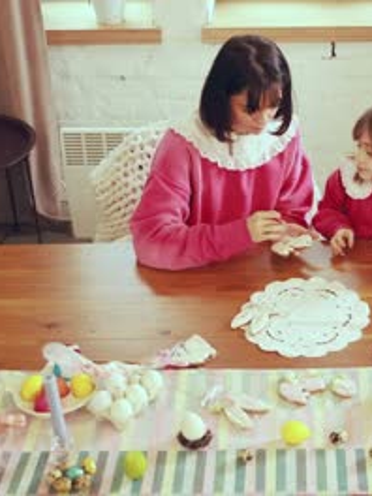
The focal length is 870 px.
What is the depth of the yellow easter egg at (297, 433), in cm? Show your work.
Endpoints: (280, 432), (310, 432)
Real span ≈ 4.5 cm
Span in pixels = 310 - 280 = 30 px
Depth = focal length · real span / span in pixels = 870 · 4.5 / 30 = 130.5 cm
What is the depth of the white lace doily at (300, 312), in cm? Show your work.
Endpoints: (230, 321), (369, 321)
Real span ≈ 24.7 cm
Span in pixels = 369 - 230 = 139 px
Depth = focal length · real span / span in pixels = 870 · 24.7 / 139 = 154.6 cm
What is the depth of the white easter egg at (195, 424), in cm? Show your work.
Endpoints: (185, 415), (205, 435)
Real span ≈ 4.2 cm
Span in pixels = √((205 - 185)² + (435 - 415)²) = 28 px
Depth = focal length · real span / span in pixels = 870 · 4.2 / 28 = 130.5 cm
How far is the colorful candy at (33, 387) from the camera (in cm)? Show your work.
Endpoints: (41, 374), (23, 399)
Real span ≈ 4.8 cm
Span in pixels = √((41 - 23)² + (399 - 374)²) = 31 px
Depth = focal length · real span / span in pixels = 870 · 4.8 / 31 = 134.7 cm
